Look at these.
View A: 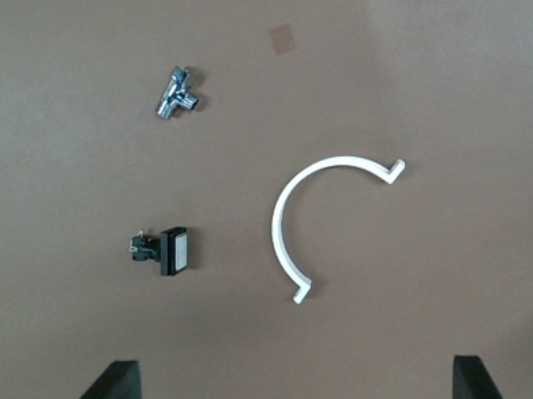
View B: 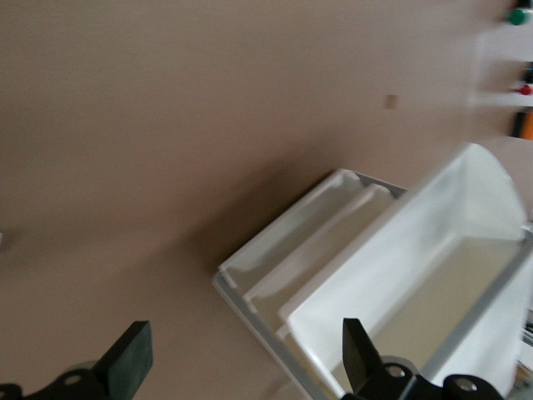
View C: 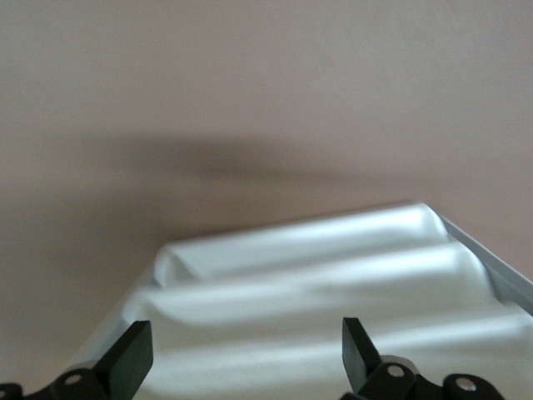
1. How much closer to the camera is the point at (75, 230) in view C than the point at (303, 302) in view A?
0.293 m.
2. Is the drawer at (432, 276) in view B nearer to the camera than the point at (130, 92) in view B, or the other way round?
The point at (130, 92) in view B.
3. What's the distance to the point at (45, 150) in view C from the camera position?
0.302 m.
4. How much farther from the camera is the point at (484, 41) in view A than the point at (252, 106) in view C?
0.262 m.
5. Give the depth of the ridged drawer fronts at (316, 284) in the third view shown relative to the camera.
0.234 m.
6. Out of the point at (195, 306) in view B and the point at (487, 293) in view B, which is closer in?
The point at (487, 293) in view B.
